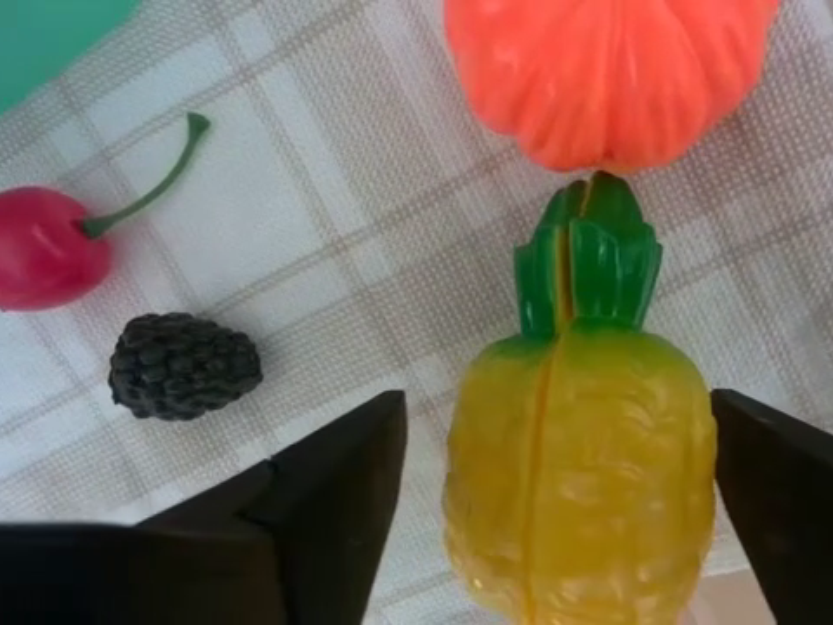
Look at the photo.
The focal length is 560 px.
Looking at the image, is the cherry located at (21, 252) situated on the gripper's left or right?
Left
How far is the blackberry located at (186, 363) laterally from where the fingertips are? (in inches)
3 inches left
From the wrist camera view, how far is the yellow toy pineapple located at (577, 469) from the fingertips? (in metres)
Approximately 0.03 metres
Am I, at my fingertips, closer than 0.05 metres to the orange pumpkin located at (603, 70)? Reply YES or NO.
NO
